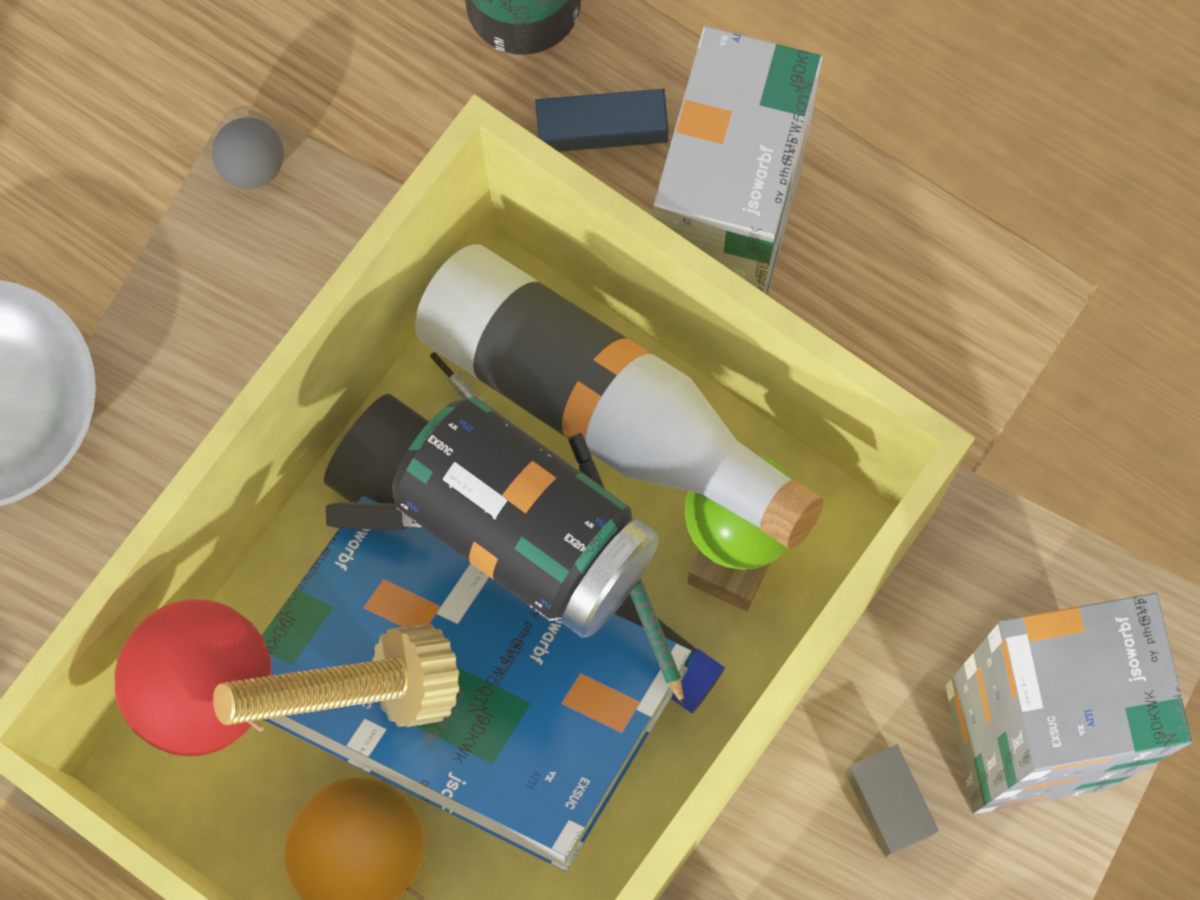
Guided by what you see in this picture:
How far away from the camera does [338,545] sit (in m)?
1.307

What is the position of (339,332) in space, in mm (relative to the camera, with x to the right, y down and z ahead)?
(-130, -59, 1267)

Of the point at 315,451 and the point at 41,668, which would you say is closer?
the point at 41,668

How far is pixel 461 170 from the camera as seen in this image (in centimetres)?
128.0

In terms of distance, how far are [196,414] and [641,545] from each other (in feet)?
1.042

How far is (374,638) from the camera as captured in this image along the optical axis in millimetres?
1275

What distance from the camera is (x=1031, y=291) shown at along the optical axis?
1.410m

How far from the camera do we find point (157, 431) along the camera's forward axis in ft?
4.583

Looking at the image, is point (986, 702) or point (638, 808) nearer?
point (986, 702)

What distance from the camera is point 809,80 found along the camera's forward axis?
1264 millimetres

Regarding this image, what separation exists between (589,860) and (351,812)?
0.455 feet

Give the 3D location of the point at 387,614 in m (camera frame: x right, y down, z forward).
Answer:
(-0.108, 0.083, 1.284)

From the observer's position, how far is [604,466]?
1.386m

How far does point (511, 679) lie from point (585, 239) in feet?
0.760

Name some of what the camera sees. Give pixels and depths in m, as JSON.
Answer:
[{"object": "ball", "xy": [247, 153], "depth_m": 1.393}, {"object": "block", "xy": [603, 120], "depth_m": 1.416}]

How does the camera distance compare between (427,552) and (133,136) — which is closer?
(427,552)

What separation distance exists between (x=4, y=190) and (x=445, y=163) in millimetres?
317

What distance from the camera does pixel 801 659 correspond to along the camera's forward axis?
1.192 m
